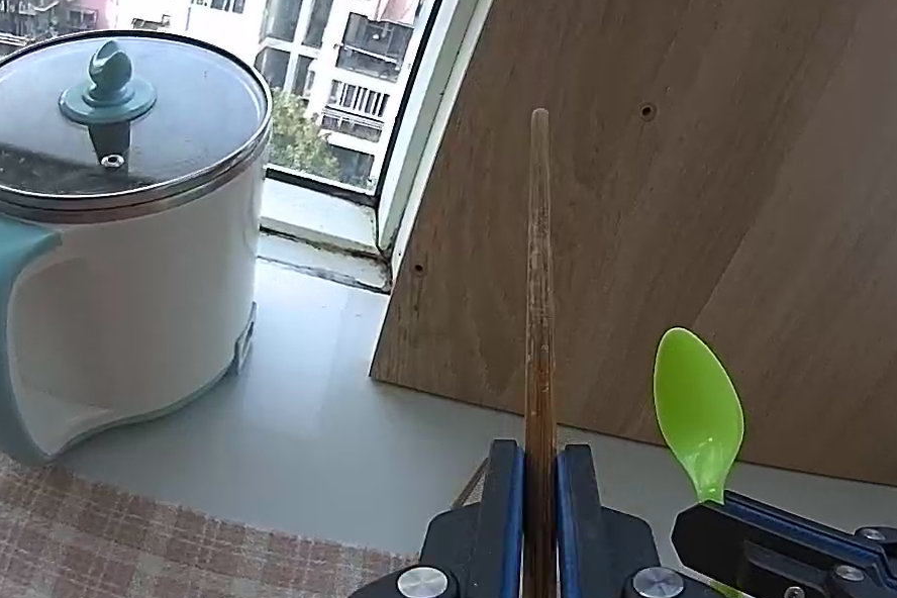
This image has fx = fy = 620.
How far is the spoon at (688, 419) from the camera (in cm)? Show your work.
Real span ≈ 2.4 cm
Edges: (660, 431), (740, 399)
Span in the image = √((740 − 660)² + (431 − 399)²) = 86 px
Depth = focal length × real span / span in the image = 620 × 2.4 / 86 = 17.3 cm
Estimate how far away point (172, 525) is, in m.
0.249
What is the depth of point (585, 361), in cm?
37.5
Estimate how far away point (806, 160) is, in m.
0.311
